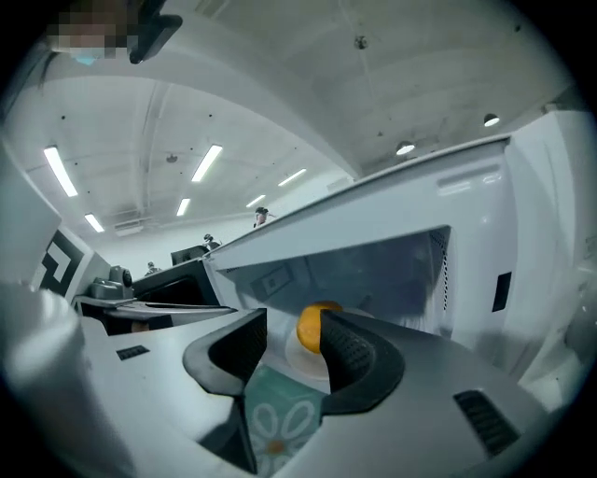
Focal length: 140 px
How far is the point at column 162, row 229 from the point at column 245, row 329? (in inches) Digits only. 231.1
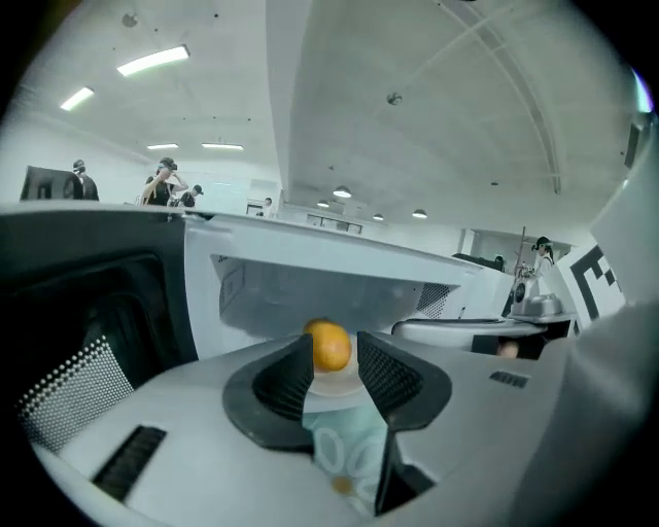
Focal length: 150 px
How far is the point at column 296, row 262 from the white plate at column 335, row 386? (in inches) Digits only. 7.1
